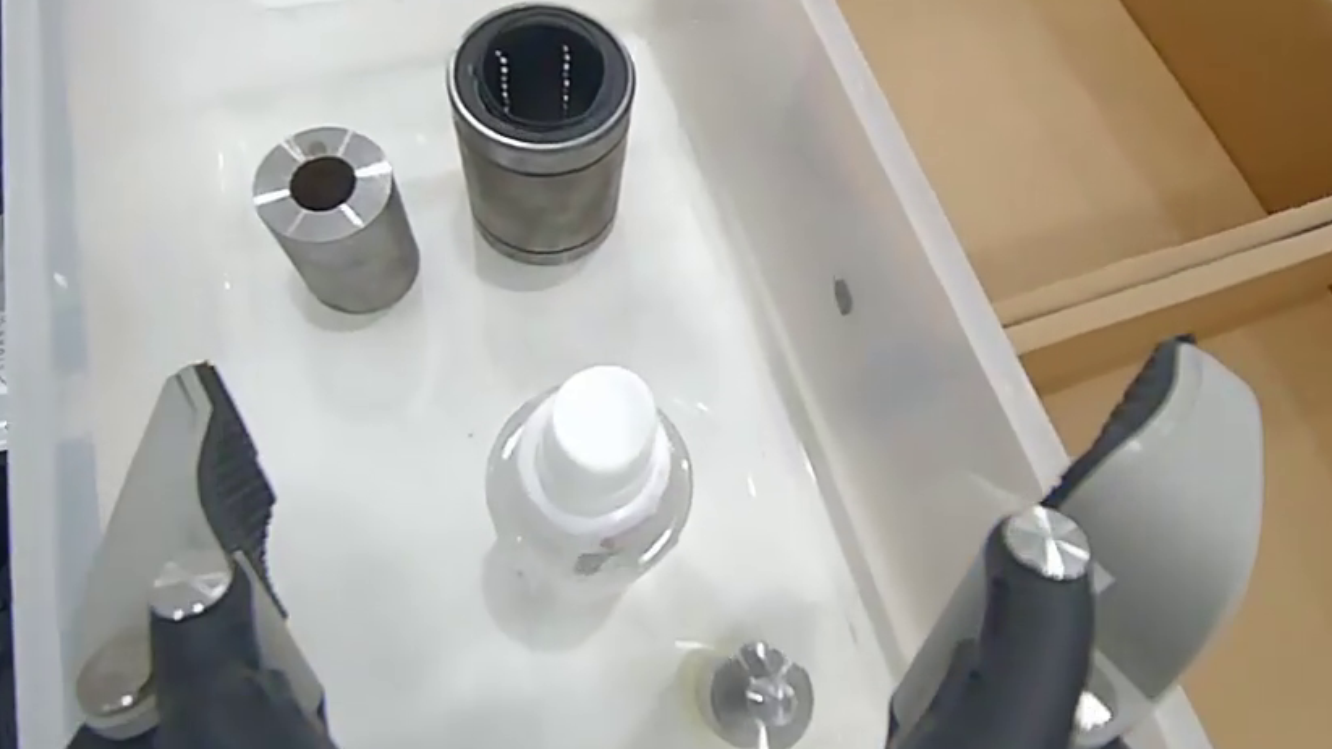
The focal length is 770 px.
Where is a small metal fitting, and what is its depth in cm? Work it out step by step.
Pixel: (755, 688)
Opposite edges: (707, 679), (811, 716)
Size in the image = √((811 − 707)² + (716 − 679)²) = 110 px
Real size ≈ 3.2 cm
Distance = focal length × real size / size in the image = 770 × 3.2 / 110 = 22.4 cm
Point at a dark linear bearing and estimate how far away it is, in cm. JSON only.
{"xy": [536, 131], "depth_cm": 20.5}
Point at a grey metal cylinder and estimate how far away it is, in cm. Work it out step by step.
Pixel: (332, 220)
Opposite edges: (288, 137), (399, 299)
Size in the image = √((399 − 288)² + (299 − 137)²) = 196 px
Real size ≈ 5.8 cm
Distance = focal length × real size / size in the image = 770 × 5.8 / 196 = 22.8 cm
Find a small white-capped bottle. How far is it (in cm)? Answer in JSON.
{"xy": [591, 484], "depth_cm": 11.3}
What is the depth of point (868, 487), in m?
0.229
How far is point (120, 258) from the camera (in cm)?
25.0
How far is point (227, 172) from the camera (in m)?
0.266
